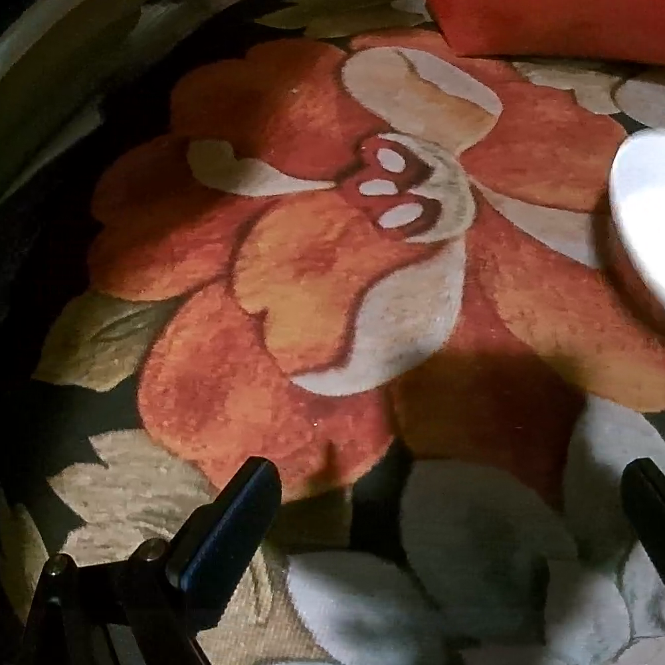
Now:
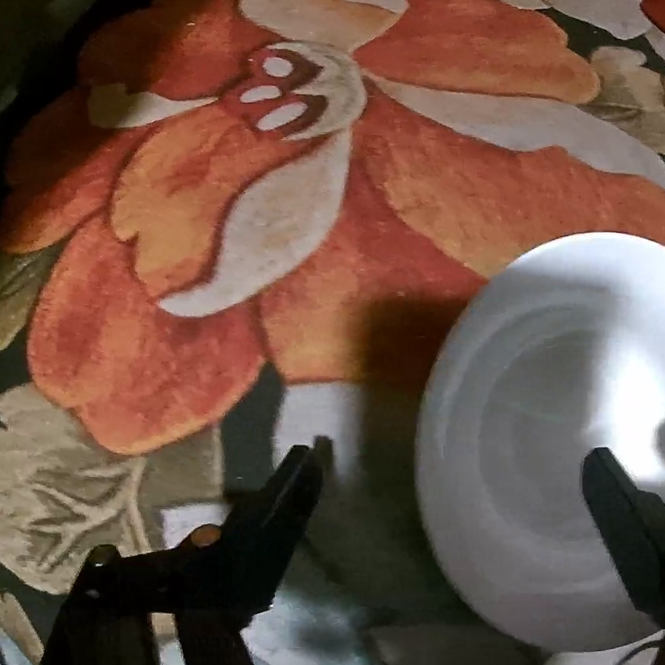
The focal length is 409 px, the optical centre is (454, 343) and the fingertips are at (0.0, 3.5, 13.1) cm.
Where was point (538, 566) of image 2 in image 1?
[605, 598]
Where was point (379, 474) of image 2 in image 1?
[479, 532]
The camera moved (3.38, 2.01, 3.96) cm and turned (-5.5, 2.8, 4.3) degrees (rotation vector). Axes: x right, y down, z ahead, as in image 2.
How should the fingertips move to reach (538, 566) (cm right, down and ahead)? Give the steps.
Match in image 1: (605, 598)
Lens distortion: too large to triangulate
Depth by eye ≈ 11.5 cm
Right of the camera ≈ 2.7 cm
Down from the camera ≈ 7.1 cm
From the fingertips = (right, down, depth) - fingertips = (2.7, 7.1, 11.5) - (0.0, 3.5, 13.1) = (2.7, 3.6, -1.6) cm
If I closed now, would that point be between the fingertips? no
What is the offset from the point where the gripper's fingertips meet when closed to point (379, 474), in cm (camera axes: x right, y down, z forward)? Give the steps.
Match in image 1: (479, 532)
Lens distortion: too large to triangulate
Depth by eye ≈ 13.0 cm
Right of the camera ≈ -2.5 cm
Down from the camera ≈ 4.4 cm
From the fingertips = (right, down, depth) - fingertips = (-2.5, 4.4, 13.0) - (0.0, 3.5, 13.1) = (-2.5, 0.9, -0.1) cm
If I closed now, would that point be between the fingertips? maybe
